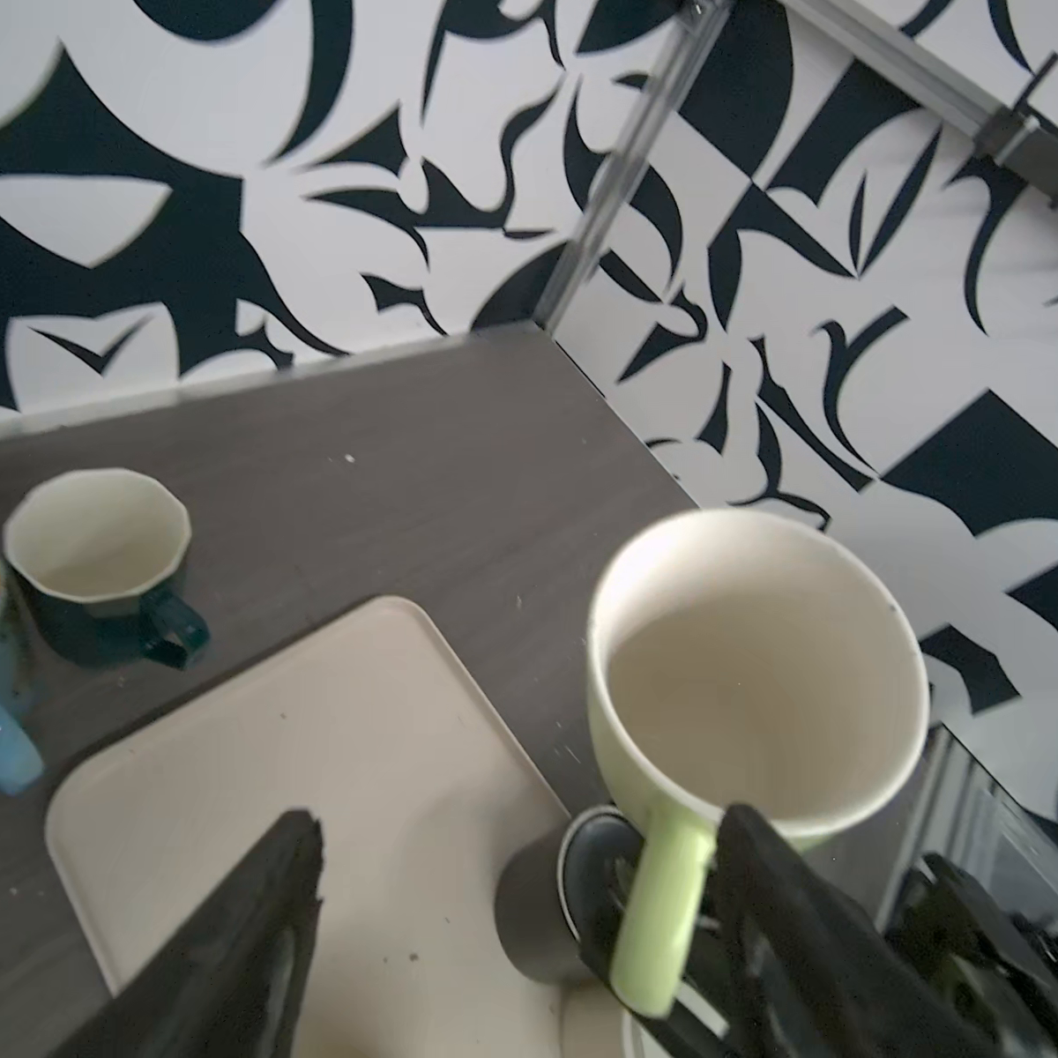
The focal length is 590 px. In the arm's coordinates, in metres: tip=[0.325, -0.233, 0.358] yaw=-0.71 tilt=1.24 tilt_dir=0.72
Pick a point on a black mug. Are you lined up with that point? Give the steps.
Black mug: pixel (533, 906)
Spot straight below the gripper: (270, 1029)
Error right in the image: about 0.135 m
Error up in the image: about 0.053 m
Image right, in the arm's axes = (cos(yaw), sin(yaw)) = (cos(-0.71), sin(-0.71)) = (0.758, -0.652)
Image up, in the arm's axes = (-sin(yaw), cos(yaw)) = (0.652, 0.758)
Move = error right * image right + error up * image up = 0.135 * (0.758, -0.652) + 0.053 * (0.652, 0.758) = (0.137, -0.048) m
Goal = tip + move = (0.325, -0.233) + (0.137, -0.048) = (0.462, -0.281) m
Distance to move = sqrt(0.137^2 + (-0.048)^2) = 0.145 m
Lined up (within 0.02 m)? 0.145 >= 0.02, so no
